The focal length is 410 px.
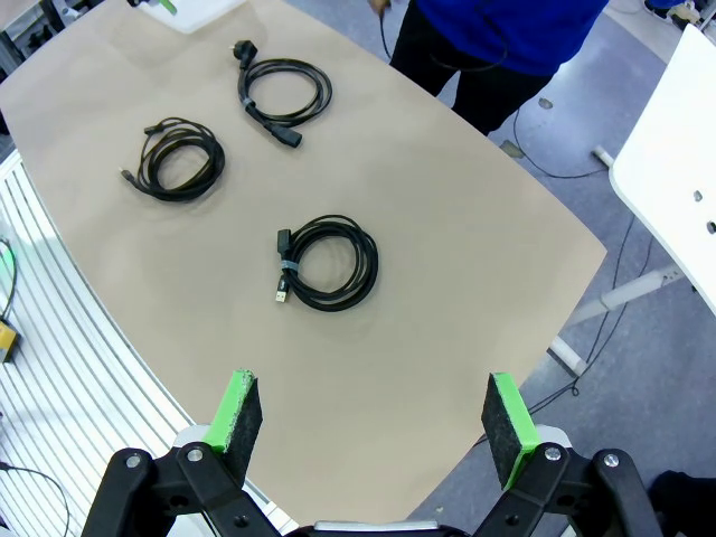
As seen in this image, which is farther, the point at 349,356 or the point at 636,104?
the point at 636,104

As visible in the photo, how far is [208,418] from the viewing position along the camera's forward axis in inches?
18.15

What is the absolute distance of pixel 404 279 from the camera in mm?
534

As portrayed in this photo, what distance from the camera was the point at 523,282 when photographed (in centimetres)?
54.6

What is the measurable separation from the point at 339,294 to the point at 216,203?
0.224 m

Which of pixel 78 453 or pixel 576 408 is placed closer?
pixel 78 453

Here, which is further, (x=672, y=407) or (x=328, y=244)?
(x=672, y=407)

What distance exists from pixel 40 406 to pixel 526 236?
898 millimetres

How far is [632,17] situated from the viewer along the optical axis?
2.230 metres

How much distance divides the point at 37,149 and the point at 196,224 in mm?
406

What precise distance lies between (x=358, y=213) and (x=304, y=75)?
279 mm

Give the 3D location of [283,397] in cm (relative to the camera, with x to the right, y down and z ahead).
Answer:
(-9.3, 14.7, 47.7)

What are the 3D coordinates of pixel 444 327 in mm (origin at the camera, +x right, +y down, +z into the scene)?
(112, 65, 519)

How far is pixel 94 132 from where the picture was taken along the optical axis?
571 millimetres

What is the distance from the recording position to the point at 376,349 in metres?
0.504

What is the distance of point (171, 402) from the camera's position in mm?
590

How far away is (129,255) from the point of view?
1.685 feet

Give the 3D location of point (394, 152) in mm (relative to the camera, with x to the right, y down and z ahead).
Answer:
(53, -188, 592)

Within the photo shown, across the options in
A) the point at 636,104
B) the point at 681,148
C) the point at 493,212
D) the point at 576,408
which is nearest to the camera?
the point at 493,212

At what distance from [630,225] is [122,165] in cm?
202.2

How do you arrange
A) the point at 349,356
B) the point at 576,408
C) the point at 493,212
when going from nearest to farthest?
the point at 349,356 < the point at 493,212 < the point at 576,408

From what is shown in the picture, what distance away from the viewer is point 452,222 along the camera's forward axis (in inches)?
22.22

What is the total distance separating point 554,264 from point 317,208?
1.177 ft
